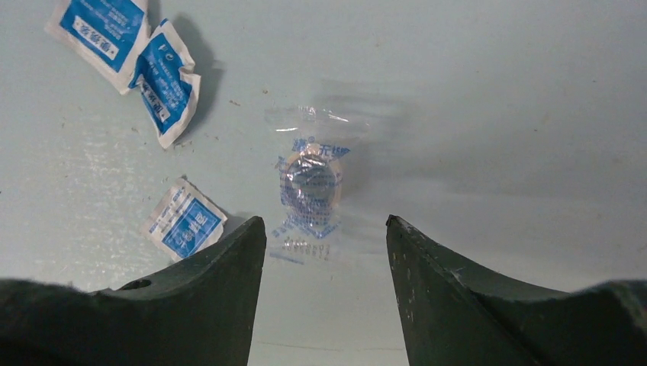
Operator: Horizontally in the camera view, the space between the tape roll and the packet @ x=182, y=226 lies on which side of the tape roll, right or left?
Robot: Left.
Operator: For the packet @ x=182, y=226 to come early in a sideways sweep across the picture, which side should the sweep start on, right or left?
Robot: Left.
